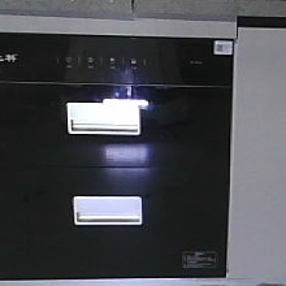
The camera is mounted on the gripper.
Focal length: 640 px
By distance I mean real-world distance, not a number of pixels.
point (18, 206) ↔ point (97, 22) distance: 0.48 m.
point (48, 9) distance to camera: 1.42 m.
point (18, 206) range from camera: 1.60 m.
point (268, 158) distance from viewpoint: 1.51 m.
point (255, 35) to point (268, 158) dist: 0.29 m.
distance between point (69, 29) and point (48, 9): 0.06 m.
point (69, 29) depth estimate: 1.43 m.
